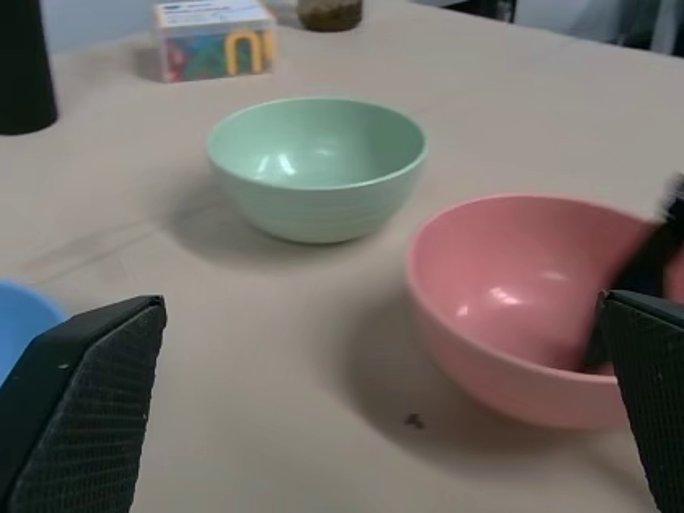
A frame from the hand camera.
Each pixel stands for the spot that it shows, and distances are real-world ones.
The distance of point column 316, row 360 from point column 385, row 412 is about 1.7 inches.
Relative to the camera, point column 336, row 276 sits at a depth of 14.1 inches.
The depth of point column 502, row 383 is 9.1 inches.
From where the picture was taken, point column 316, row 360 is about 11.9 inches away.
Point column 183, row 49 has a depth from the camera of 24.7 inches.
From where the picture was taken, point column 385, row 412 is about 10.9 inches away.
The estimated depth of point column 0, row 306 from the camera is 10.5 inches.
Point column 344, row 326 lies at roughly 12.7 inches from the camera.
